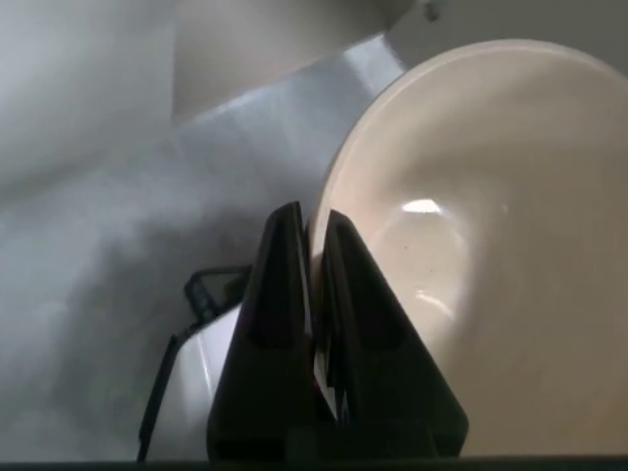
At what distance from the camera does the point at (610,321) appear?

About 168 mm

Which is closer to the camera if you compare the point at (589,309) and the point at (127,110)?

The point at (589,309)

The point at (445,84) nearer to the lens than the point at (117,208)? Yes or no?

Yes

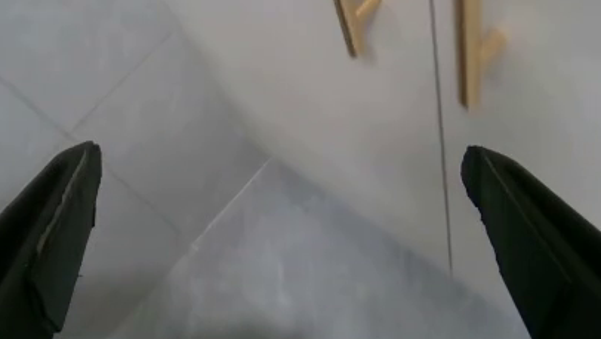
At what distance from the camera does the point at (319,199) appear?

About 932 mm

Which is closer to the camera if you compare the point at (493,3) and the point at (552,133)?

The point at (493,3)

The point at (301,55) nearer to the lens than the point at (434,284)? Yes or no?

Yes

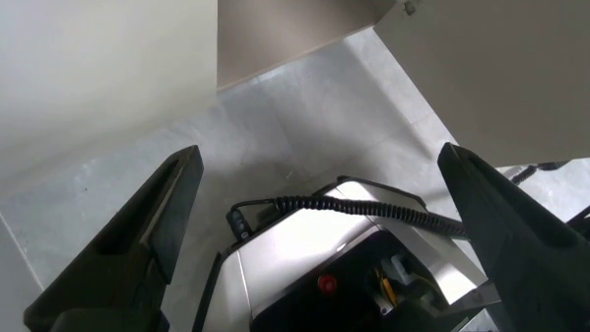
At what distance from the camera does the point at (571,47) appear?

About 424 mm

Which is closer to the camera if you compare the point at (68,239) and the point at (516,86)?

The point at (516,86)

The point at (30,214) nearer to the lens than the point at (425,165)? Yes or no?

Yes

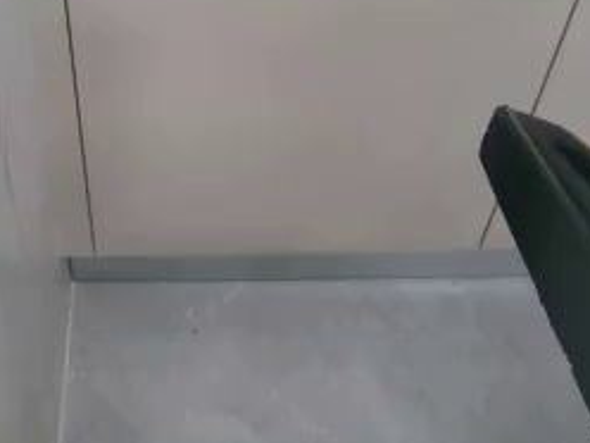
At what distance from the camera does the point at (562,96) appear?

About 741 mm

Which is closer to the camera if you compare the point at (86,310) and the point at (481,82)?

The point at (481,82)

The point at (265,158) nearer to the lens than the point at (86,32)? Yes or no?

No

